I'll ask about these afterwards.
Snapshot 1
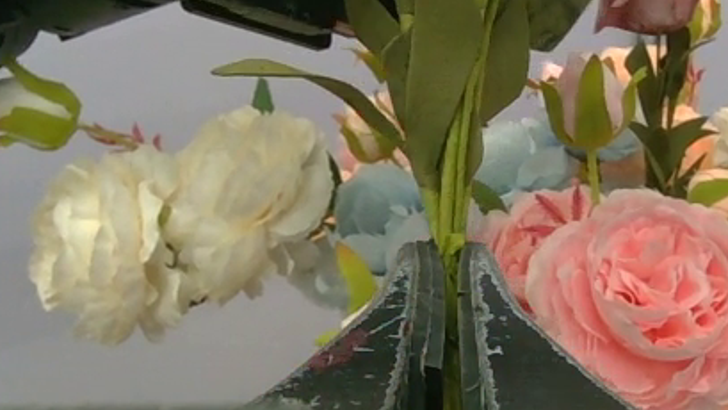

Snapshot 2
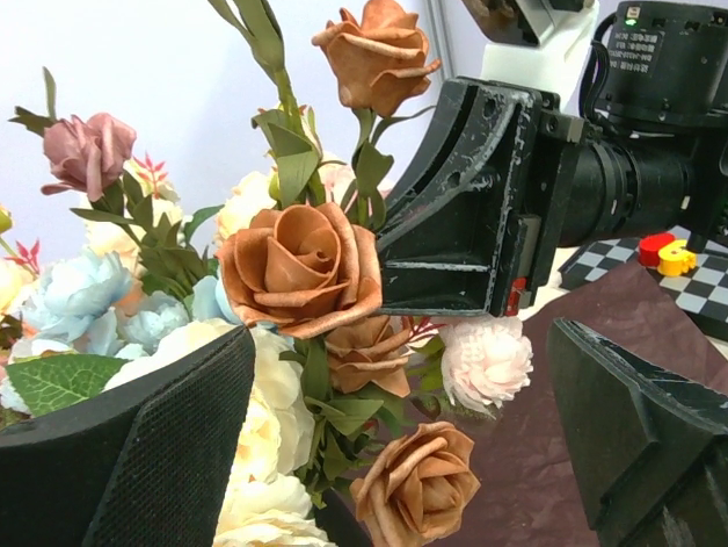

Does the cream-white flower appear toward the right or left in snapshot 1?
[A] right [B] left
B
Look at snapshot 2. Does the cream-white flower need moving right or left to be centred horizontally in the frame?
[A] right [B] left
B
